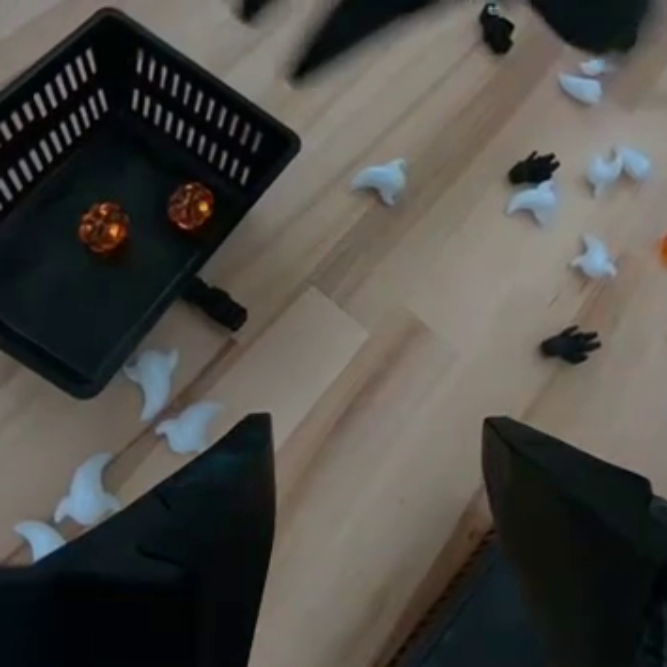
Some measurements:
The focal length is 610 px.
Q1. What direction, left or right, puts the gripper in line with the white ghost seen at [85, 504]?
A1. left

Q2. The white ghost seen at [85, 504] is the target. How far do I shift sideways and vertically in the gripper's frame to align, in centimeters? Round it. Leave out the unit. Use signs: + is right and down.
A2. -12, 10

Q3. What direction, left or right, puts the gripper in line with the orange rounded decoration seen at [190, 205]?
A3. left

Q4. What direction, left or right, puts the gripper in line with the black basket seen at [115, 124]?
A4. left

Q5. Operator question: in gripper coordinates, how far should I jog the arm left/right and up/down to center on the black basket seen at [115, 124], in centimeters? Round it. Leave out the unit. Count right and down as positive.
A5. -13, -5

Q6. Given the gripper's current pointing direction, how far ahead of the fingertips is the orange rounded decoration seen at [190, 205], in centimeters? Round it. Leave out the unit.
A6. 22

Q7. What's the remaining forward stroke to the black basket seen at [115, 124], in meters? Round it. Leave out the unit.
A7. 0.24

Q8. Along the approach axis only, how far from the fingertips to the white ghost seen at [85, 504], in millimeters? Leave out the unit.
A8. 125

